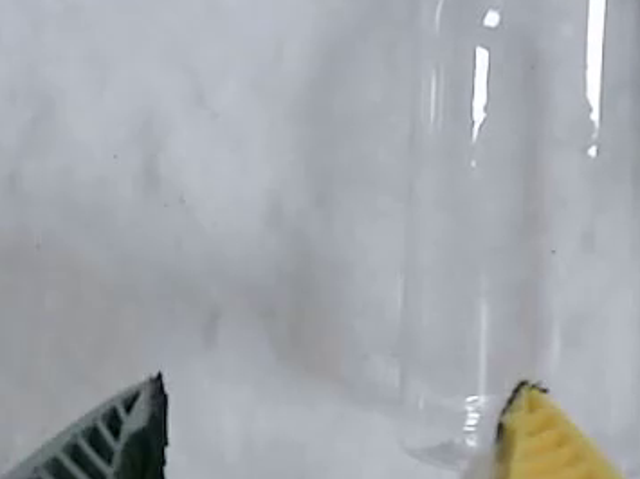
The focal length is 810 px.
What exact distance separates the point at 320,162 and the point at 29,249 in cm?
6.3

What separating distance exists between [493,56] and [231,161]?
0.189 feet

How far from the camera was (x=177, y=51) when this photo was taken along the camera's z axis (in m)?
0.170

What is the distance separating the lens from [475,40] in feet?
0.573

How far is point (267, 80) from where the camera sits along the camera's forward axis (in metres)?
0.171

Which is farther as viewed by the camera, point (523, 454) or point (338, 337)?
point (338, 337)

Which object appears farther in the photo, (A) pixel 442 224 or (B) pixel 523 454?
(A) pixel 442 224

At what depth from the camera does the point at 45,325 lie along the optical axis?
0.533ft

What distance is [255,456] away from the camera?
0.162 m

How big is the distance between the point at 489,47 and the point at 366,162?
1.36 inches

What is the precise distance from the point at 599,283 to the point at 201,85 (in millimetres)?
90

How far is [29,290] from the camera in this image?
0.535 feet

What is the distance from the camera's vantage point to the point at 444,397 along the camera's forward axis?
0.166m

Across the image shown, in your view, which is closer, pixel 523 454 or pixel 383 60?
pixel 523 454

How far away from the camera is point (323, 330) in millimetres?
166

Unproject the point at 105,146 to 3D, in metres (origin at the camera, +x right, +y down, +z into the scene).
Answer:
(-0.045, -0.019, 0.167)

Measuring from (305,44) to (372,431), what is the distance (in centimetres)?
8.1

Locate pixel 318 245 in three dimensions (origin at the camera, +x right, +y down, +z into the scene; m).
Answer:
(0.000, 0.001, 0.168)

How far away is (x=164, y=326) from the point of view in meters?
0.164

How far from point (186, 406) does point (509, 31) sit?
0.332ft

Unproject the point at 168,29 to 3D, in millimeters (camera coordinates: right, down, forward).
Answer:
(-32, -44, 171)
